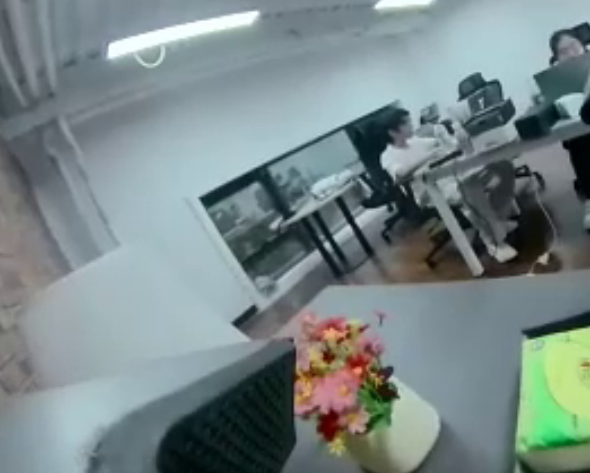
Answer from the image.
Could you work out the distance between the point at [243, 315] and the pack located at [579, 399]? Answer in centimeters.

Around 356cm

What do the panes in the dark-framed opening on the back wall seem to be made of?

They seem to be made of glass.

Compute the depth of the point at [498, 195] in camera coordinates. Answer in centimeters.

Around 191cm

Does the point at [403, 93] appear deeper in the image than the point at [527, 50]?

Yes

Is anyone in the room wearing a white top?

Yes, a person in the background is wearing a white top.

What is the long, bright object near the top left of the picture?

A ceiling light

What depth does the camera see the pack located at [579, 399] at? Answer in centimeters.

Around 21cm

